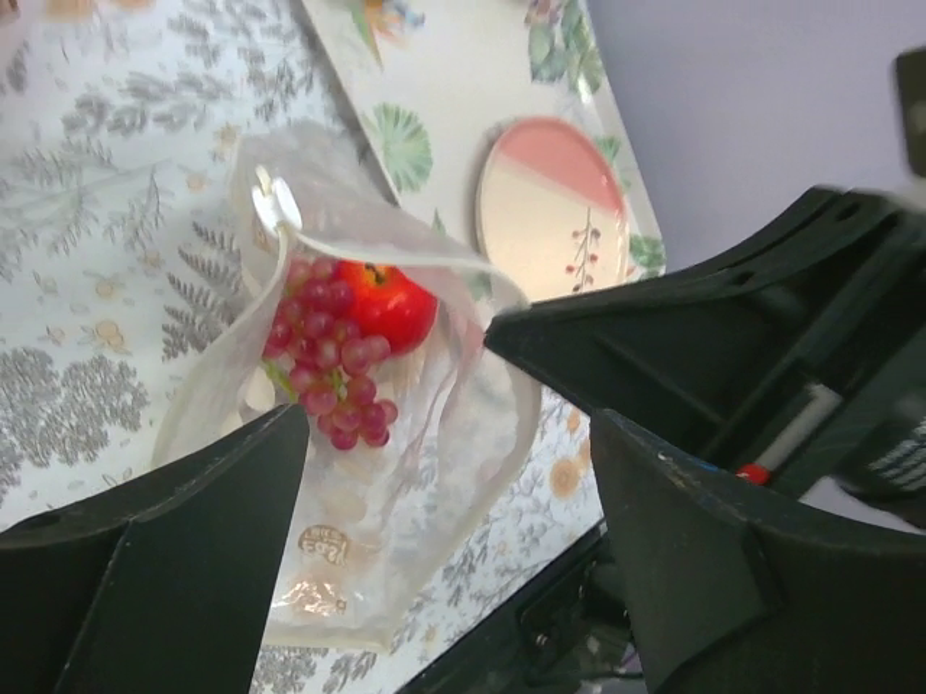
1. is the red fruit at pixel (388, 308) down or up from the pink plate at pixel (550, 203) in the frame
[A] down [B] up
A
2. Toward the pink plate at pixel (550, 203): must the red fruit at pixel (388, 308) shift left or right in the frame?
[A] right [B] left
A
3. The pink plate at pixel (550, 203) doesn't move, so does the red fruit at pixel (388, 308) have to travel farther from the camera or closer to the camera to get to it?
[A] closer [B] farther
B
